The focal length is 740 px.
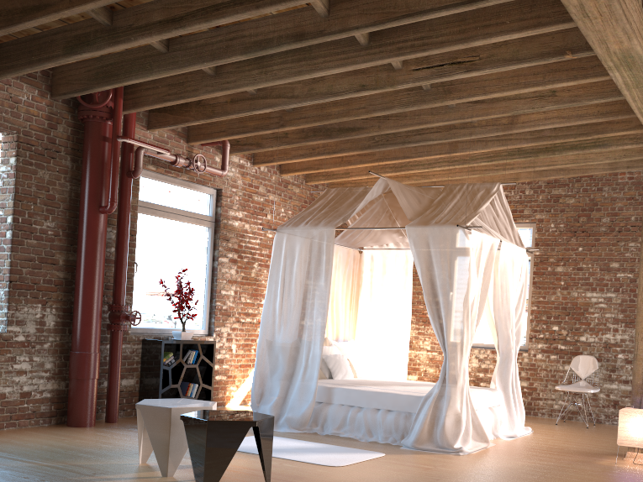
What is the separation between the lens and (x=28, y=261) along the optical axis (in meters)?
7.18

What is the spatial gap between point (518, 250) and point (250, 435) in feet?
11.4

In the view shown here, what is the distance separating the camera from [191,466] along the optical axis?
5.56 m

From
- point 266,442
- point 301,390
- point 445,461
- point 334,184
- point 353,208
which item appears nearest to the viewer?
point 266,442

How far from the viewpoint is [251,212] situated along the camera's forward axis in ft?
32.2

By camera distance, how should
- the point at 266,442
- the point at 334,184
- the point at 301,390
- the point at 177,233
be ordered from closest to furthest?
the point at 266,442 → the point at 301,390 → the point at 177,233 → the point at 334,184

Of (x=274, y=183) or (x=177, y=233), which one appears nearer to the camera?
(x=177, y=233)

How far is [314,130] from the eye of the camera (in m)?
8.64

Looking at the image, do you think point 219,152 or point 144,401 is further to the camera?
point 219,152

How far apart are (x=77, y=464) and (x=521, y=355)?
6.35 m

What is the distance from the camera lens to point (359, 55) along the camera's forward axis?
6286mm

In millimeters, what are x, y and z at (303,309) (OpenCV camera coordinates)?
(-192, 717, 7793)

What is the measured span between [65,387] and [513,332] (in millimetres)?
4652

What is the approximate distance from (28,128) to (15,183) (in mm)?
532

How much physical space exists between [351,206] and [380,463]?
3.15 meters

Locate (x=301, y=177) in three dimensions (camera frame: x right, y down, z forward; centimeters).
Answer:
(-28, -88, 1074)

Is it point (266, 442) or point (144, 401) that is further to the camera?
point (144, 401)

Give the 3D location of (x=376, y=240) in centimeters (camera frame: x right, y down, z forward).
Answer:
(67, 0, 920)

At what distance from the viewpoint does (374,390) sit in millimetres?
7315

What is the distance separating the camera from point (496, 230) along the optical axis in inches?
325

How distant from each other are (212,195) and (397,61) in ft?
11.7

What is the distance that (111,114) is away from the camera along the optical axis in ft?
24.7

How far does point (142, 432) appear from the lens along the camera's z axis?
5.63 m
